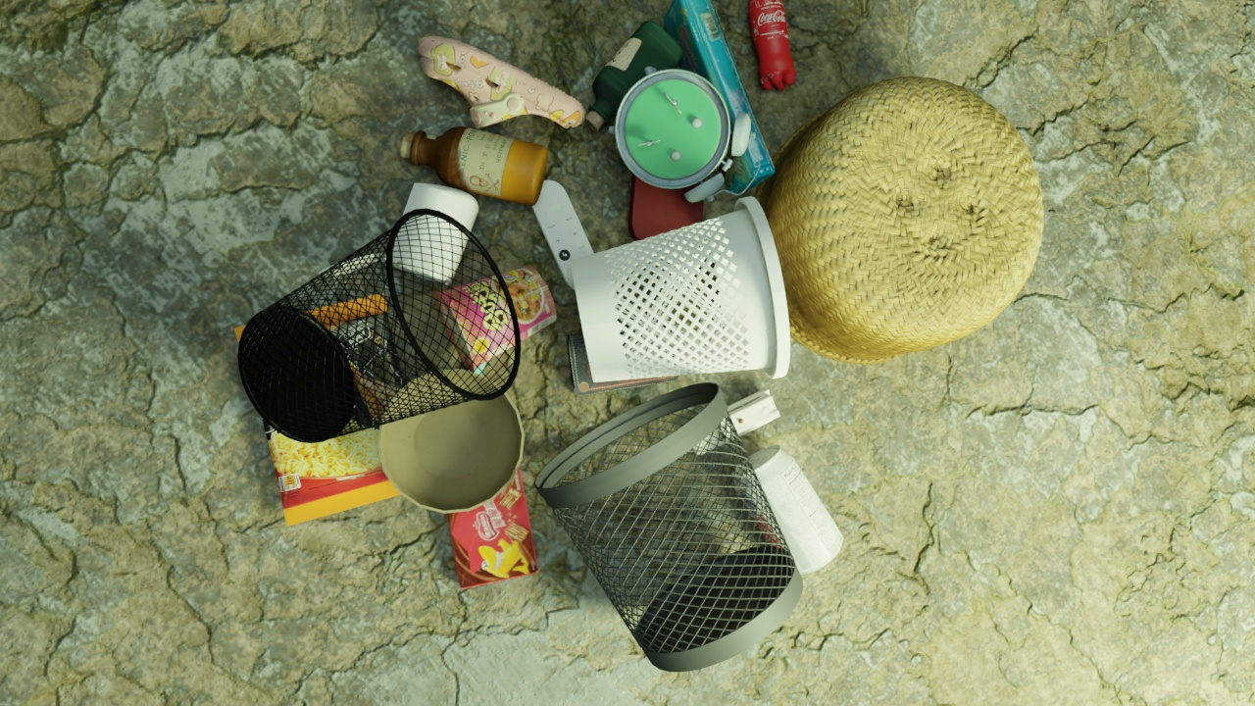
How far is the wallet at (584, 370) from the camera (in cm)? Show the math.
Edge pixels: (574, 389), (675, 376)
Physical size parallel to the image plane ≈ 11.8 cm
Size in pixels = √((675 - 574)² + (389 - 376)²) = 102 px
Focal length ≈ 900 px
Depth = focal length × physical size / size in pixels = 900 × 11.8 / 102 = 104.1 cm
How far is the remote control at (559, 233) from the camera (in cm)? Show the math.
Edge pixels: (545, 180), (572, 287)
Physical size parallel to the image plane ≈ 12.7 cm
Size in pixels = √((572 - 545)² + (287 - 180)²) = 110 px
Depth = focal length × physical size / size in pixels = 900 × 12.7 / 110 = 103.9 cm
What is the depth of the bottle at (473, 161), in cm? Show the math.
Edge pixels: (401, 144), (545, 177)
Physical size parallel to the image plane ≈ 16.2 cm
Size in pixels = √((545 - 401)² + (177 - 144)²) = 148 px
Depth = focal length × physical size / size in pixels = 900 × 16.2 / 148 = 98.5 cm
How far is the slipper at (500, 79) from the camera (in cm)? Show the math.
Edge pixels: (417, 46), (580, 124)
Physical size parallel to the image plane ≈ 19.9 cm
Size in pixels = √((580 - 417)² + (124 - 46)²) = 181 px
Depth = focal length × physical size / size in pixels = 900 × 19.9 / 181 = 99.0 cm
